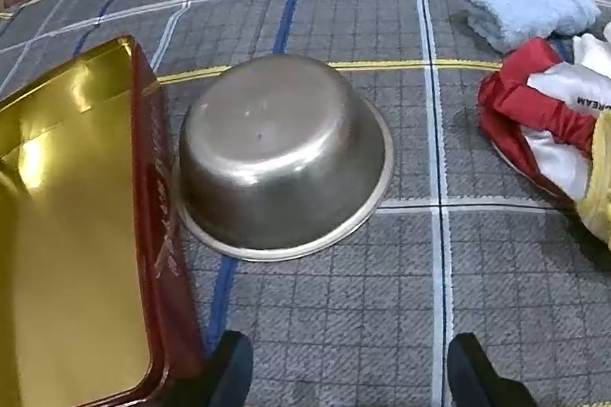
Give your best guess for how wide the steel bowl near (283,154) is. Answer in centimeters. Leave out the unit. 11.1
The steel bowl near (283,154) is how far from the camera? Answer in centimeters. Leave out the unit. 19.0
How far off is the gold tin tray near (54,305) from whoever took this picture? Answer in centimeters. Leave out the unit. 20.4
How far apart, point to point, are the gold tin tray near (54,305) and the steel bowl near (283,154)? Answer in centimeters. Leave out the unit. 16.3
